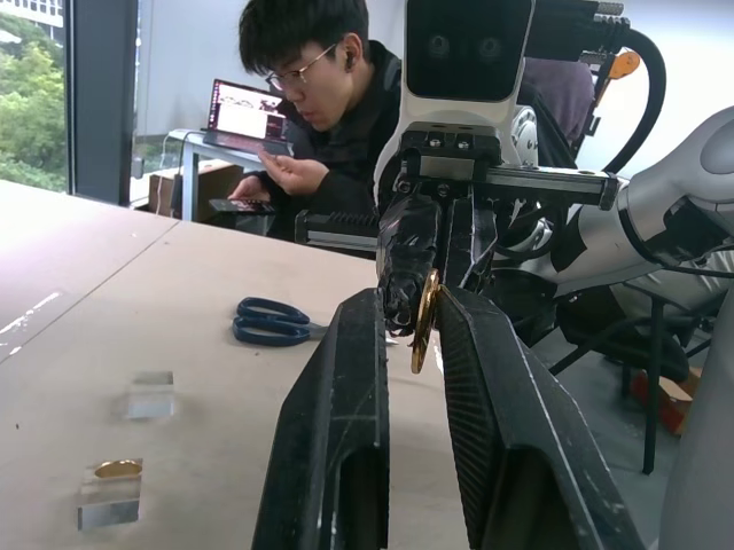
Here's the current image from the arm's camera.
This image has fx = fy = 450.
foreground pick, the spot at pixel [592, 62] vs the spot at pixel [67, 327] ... The spot at pixel [592, 62]
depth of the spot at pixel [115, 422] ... 30 cm
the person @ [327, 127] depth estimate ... 87 cm
